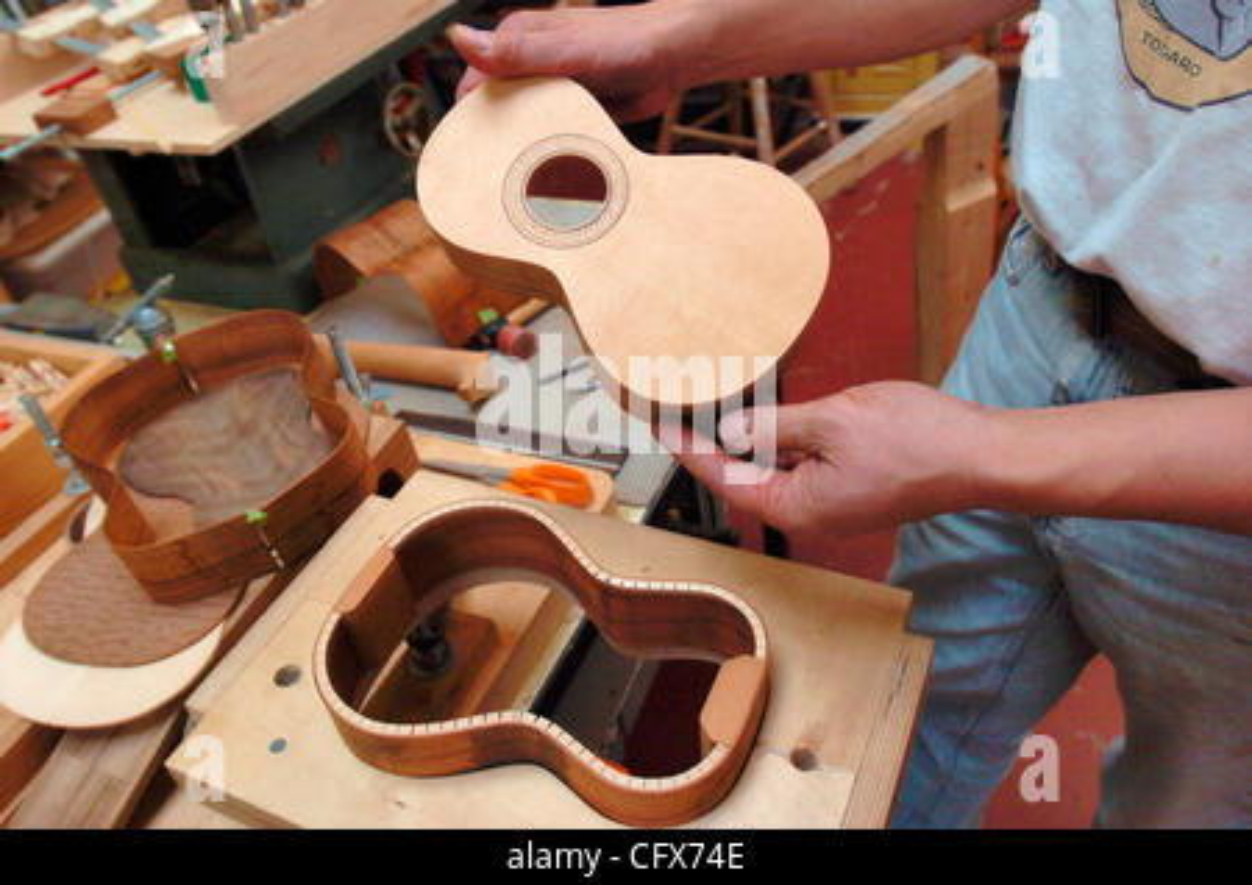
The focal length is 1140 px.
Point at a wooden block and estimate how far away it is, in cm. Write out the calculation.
Location: (780, 777)
Edge pixels: (201, 716), (919, 677)
Span in pixels = √((919 − 201)² + (716 − 677)²) = 719 px
Physical span ≈ 36.7 cm
Distance = focal length × physical span / span in pixels = 1140 × 36.7 / 719 = 58.2 cm
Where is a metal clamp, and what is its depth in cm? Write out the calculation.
Location: (54, 446)
Edge pixels: (26, 393), (82, 493)
Span in pixels = √((82 − 26)² + (493 − 393)²) = 115 px
Physical span ≈ 8.7 cm
Distance = focal length × physical span / span in pixels = 1140 × 8.7 / 115 = 86.2 cm
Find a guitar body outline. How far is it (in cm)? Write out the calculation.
Location: (641, 254)
Edge pixels: (432, 137), (799, 335)
Span in pixels = √((799 − 432)² + (335 − 137)²) = 417 px
Physical span ≈ 24.3 cm
Distance = focal length × physical span / span in pixels = 1140 × 24.3 / 417 = 66.4 cm
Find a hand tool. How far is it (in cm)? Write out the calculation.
Location: (527, 480)
Edge pixels: (424, 463), (594, 491)
Span in pixels = √((594 − 424)² + (491 − 463)²) = 172 px
Physical span ≈ 11.9 cm
Distance = focal length × physical span / span in pixels = 1140 × 11.9 / 172 = 78.9 cm
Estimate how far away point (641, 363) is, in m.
0.621
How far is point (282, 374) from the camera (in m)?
0.837
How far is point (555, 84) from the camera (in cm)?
73.6
